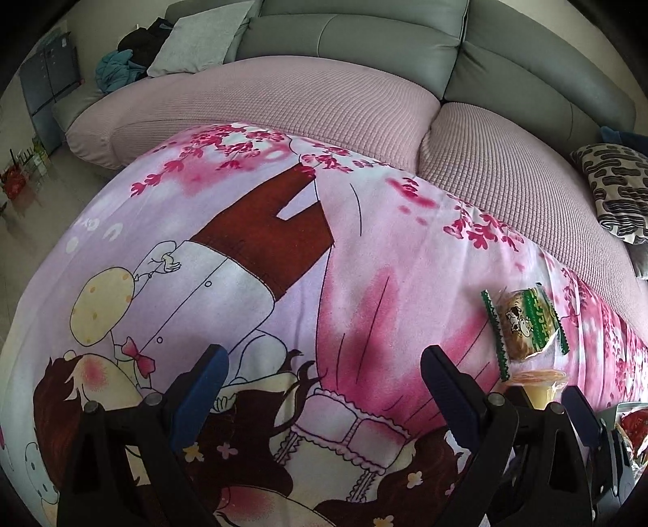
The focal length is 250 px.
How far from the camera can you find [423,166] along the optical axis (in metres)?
0.287

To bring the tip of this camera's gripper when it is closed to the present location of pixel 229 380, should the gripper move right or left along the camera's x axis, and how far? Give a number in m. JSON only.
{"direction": "left", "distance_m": 0.046}

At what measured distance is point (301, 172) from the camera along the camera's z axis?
0.635 feet

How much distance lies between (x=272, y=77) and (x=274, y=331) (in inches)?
20.29

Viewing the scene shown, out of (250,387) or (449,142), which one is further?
(449,142)

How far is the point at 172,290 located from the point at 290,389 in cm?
8.8

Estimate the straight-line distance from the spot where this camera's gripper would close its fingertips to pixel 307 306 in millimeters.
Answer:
22

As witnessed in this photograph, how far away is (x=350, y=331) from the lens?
0.422 feet

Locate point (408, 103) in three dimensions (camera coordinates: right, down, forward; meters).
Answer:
(0.170, -0.349, 0.383)

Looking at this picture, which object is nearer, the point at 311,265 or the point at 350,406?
the point at 350,406

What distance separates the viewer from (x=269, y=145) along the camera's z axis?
0.716 ft

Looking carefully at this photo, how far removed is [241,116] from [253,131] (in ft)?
0.324

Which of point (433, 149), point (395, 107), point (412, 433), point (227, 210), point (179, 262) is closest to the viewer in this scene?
point (412, 433)

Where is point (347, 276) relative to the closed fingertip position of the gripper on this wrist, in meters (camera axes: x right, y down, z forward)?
(0.015, -0.036, 0.013)

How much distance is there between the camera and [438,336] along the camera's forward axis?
0.133 m

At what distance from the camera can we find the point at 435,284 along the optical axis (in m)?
0.150

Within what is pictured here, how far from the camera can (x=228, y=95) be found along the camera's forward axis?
0.332 meters

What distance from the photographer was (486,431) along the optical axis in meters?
0.054

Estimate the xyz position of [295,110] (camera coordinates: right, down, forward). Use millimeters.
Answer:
(-40, -240, 294)

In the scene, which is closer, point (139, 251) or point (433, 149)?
point (139, 251)

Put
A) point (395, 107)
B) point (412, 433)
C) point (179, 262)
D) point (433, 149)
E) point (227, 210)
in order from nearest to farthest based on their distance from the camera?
point (412, 433)
point (179, 262)
point (227, 210)
point (433, 149)
point (395, 107)

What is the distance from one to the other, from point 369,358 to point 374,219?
0.097 meters

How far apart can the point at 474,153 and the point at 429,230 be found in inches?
8.59

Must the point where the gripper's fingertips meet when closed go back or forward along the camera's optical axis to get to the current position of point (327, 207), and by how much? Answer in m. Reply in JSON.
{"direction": "forward", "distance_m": 0.042}

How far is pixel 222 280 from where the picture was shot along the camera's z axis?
13.4cm

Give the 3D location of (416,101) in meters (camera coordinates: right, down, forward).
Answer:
(0.204, -0.384, 0.411)

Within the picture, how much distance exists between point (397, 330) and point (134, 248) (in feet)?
0.607
